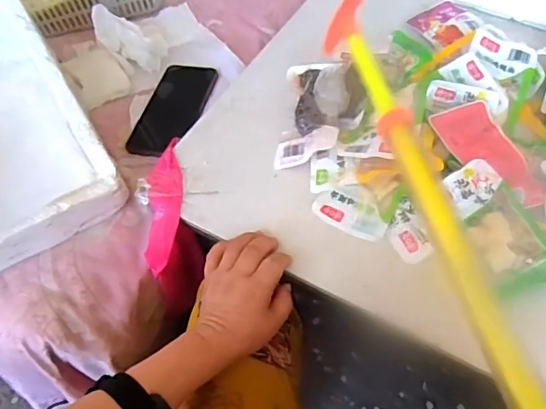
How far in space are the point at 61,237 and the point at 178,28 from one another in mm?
382

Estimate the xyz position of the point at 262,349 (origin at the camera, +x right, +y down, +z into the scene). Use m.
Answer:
(-0.009, 0.143, 0.455)

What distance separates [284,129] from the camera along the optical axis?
1.828 ft

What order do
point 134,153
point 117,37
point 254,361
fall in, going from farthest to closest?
1. point 117,37
2. point 134,153
3. point 254,361

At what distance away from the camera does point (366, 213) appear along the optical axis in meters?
0.486

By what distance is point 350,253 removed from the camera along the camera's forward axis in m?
0.469

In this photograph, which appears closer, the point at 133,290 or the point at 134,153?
the point at 133,290

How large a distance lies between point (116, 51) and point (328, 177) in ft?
1.251

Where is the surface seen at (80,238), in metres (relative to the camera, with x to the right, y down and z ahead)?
(-0.219, 0.040, 0.552)

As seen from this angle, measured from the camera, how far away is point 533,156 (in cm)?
49.6

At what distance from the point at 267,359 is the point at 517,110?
16.17 inches

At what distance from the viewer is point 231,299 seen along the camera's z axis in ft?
1.396

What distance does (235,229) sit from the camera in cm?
49.3

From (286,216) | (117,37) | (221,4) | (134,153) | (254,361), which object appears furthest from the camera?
(221,4)

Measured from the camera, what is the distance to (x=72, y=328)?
1.630 feet

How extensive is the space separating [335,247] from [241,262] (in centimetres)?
10.0

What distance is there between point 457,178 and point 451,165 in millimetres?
30

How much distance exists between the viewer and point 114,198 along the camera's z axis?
0.544 metres

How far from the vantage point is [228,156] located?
1.802 ft

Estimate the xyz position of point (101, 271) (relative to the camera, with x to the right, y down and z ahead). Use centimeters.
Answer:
(-18.9, 7.5, 53.3)

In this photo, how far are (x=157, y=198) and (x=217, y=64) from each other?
0.264m

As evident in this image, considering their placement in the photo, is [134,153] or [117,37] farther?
[117,37]

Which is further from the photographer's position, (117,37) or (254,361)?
(117,37)
